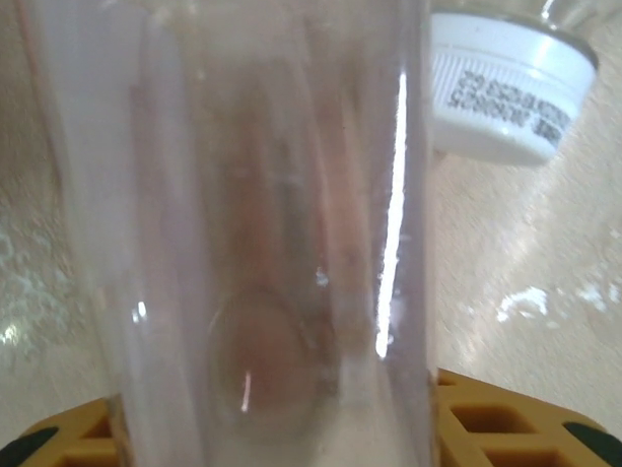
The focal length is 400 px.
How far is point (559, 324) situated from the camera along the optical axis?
4.63 inches

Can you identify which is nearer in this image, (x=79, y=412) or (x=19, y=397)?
(x=79, y=412)

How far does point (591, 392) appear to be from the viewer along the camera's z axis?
12.2cm

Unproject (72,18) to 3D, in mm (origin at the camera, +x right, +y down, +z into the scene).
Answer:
(-59, -53, 96)

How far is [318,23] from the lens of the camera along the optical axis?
0.097 m

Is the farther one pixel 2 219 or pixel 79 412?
pixel 2 219

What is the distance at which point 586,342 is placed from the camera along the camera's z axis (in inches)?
4.69

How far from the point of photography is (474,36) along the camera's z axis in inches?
2.42

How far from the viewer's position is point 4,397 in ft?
0.382

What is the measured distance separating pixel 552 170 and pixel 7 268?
0.506 feet

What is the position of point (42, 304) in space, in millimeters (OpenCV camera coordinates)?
(-77, 20, 111)

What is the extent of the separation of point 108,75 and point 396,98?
73mm

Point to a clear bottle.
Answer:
(266, 226)

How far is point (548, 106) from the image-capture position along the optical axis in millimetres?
66

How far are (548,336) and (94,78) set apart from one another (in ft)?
0.475

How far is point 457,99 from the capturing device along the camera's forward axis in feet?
0.212

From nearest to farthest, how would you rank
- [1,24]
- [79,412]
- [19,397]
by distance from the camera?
[79,412], [1,24], [19,397]

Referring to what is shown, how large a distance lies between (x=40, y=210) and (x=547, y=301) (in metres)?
0.146
